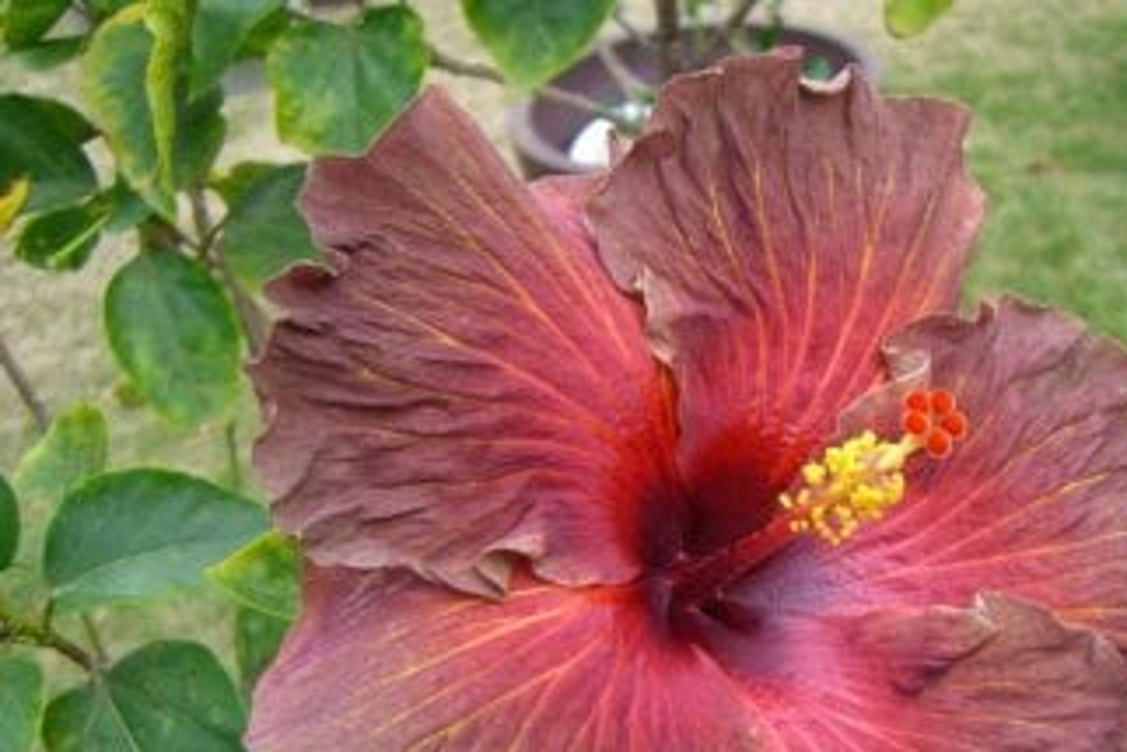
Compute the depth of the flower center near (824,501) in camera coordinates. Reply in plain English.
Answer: Approximately 46.4 centimetres.
